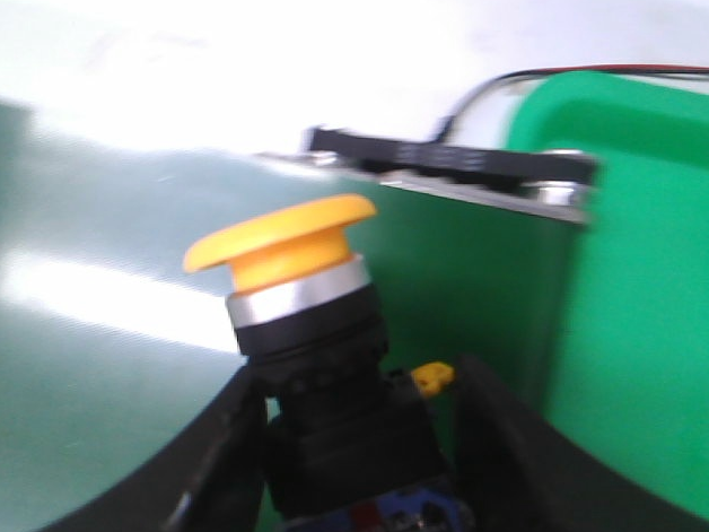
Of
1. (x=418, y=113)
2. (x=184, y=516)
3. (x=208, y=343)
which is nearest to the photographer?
(x=184, y=516)

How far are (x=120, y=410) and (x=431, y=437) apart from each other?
146mm

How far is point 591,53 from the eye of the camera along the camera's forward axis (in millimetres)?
291

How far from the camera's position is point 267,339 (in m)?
0.10

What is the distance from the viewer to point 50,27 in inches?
11.11

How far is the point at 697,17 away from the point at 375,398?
1.009ft

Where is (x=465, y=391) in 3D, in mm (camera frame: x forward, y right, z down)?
(111, 22, 25)

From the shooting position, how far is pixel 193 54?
0.28 metres

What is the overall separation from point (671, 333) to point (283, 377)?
241 mm

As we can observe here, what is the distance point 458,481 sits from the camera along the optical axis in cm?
7.2

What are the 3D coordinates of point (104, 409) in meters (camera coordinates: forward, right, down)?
(0.195, -0.087, 0.050)

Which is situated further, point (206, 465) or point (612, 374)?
point (612, 374)

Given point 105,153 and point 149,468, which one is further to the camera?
point 105,153

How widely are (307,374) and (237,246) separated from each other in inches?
0.98

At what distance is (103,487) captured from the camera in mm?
192

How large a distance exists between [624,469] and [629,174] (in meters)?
0.14

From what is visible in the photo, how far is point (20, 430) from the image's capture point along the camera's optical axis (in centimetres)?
19.3

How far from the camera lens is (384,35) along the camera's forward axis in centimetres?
29.1

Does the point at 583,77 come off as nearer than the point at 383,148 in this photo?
No

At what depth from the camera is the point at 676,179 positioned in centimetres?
28.1

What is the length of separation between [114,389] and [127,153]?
8.5 cm

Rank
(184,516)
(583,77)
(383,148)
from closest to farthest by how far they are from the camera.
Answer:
(184,516), (383,148), (583,77)

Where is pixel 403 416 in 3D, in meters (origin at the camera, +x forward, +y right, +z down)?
(0.097, 0.008, 0.026)
